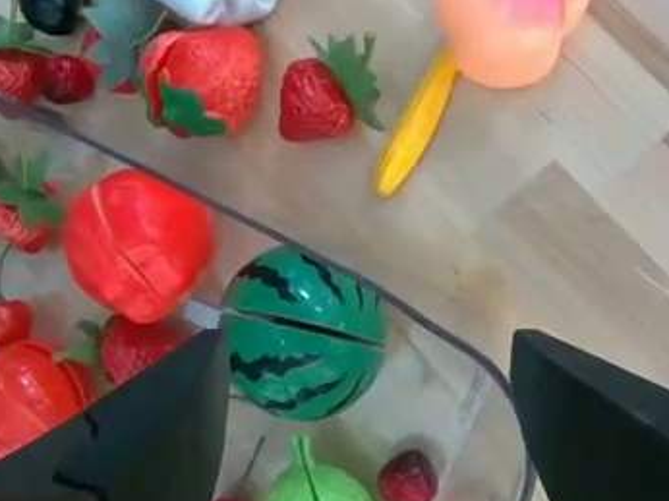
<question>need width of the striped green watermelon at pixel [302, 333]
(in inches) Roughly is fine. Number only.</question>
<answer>2</answer>
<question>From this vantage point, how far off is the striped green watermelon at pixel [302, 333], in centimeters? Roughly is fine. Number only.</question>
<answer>20</answer>
